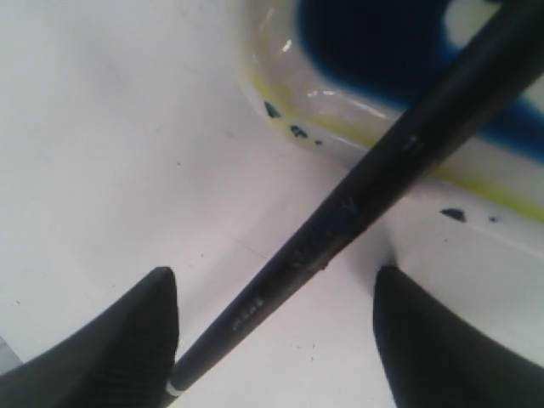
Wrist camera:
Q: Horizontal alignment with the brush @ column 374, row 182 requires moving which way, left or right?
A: Pretty sure it's right.
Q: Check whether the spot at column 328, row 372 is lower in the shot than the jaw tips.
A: Yes.
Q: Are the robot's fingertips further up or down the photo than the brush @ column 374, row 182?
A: In the photo, the robot's fingertips appear further down.
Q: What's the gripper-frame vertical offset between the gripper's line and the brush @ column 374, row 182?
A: Roughly 0.04 metres up.
